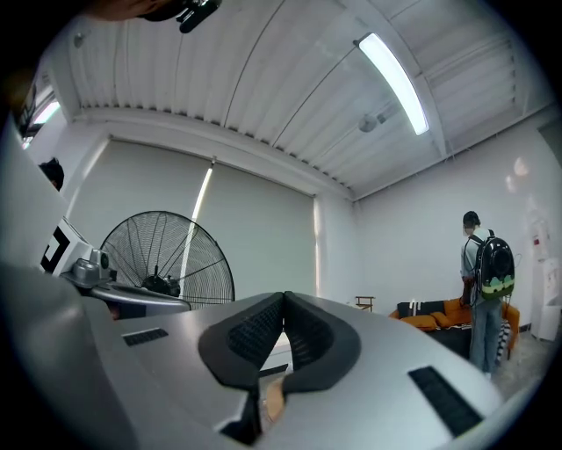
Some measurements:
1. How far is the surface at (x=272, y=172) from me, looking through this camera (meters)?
Close to 1.923 meters.
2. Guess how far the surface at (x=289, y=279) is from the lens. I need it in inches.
That's 69.6 inches.
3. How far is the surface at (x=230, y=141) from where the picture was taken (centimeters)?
Depth: 152.6 centimeters.
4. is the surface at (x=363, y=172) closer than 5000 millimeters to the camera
yes
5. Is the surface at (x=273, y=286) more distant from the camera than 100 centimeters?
yes
